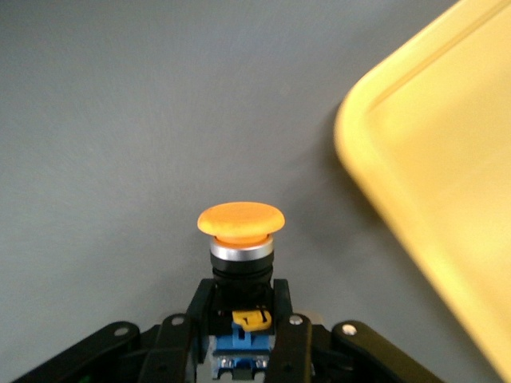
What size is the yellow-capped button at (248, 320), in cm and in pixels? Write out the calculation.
True span: about 1.5 cm
Endpoints: (234, 321), (271, 320)
Span in pixels = sqrt((271 - 234)^2 + (321 - 320)^2) = 37 px
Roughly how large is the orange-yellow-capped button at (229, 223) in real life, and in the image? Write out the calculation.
True span: about 3.9 cm
Endpoints: (197, 223), (283, 223)
Span in pixels = 283 - 197 = 86 px
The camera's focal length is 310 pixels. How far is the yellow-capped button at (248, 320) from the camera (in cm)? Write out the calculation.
Distance from the camera = focal length * true span / span in pixels = 310 * 1.5 / 37 = 12.6 cm
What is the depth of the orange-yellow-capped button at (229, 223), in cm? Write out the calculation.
Distance from the camera = focal length * true span / span in pixels = 310 * 3.9 / 86 = 14.1 cm
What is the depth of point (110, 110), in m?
0.216
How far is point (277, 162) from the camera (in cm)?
22.3
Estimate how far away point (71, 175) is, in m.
0.229
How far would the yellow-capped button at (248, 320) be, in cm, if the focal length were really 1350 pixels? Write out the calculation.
Distance from the camera = focal length * true span / span in pixels = 1350 * 1.5 / 37 = 54.7 cm
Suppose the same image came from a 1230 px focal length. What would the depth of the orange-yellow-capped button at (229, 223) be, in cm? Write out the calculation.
Distance from the camera = focal length * true span / span in pixels = 1230 * 3.9 / 86 = 55.8 cm
